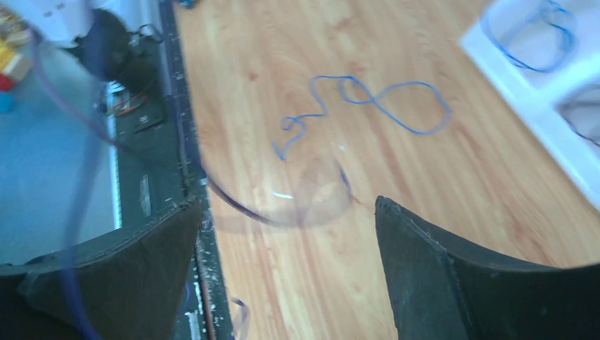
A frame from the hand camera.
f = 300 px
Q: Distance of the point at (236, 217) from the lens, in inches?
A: 17.2 inches.
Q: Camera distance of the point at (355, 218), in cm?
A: 39.2 centimeters.
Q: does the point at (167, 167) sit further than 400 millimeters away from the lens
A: Yes.
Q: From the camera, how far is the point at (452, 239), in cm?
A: 8.9 centimeters.
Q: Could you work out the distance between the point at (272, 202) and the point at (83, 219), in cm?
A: 33.4 centimeters.
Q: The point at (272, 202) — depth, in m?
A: 0.429 meters.
